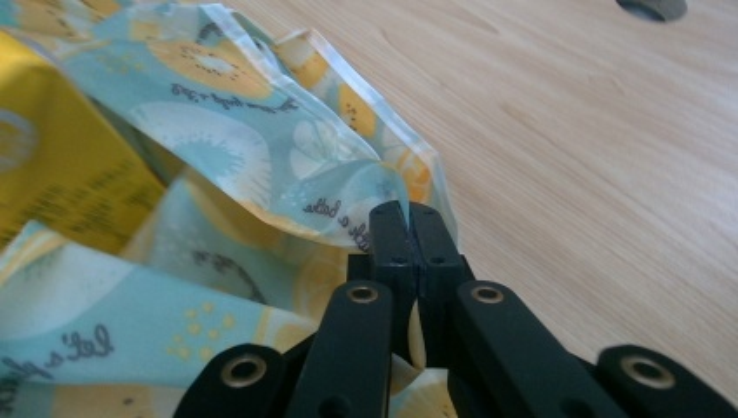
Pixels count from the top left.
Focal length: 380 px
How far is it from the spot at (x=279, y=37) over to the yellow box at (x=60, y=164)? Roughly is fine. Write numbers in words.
seven inches

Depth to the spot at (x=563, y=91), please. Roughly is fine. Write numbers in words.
eight inches

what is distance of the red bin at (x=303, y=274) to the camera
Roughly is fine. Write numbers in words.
not visible

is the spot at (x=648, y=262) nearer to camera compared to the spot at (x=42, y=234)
no

